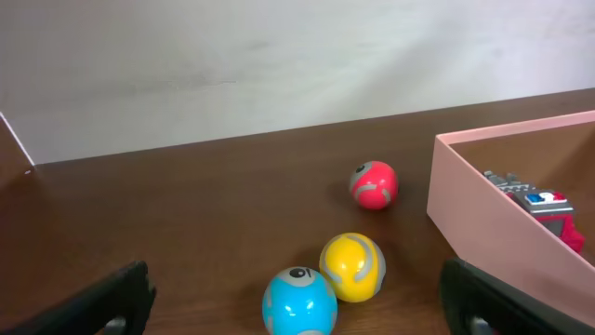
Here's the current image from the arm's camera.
Give me the fingertip distance to the yellow ball located at (351,257).
[A] 13.2 in [B] 1.6 in [C] 3.2 in [D] 6.5 in
[D]
Would the gripper have to move left or right to meet the red ball located at (375,184)?
[A] right [B] left
[A]
How far should I advance the hand so its fingertips are level with the red ball located at (375,184)?
[A] 9.2 in [B] 5.3 in
[A]
